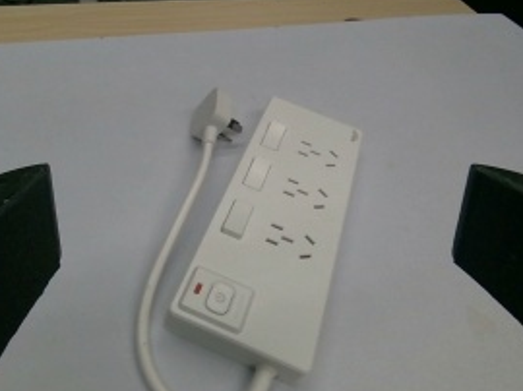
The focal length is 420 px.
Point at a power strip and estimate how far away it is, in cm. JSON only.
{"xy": [246, 310], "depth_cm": 24.3}
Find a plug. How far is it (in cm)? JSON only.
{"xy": [212, 113], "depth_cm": 33.0}
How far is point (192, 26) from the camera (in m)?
0.483
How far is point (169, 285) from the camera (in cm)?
27.0
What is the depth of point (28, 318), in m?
0.241
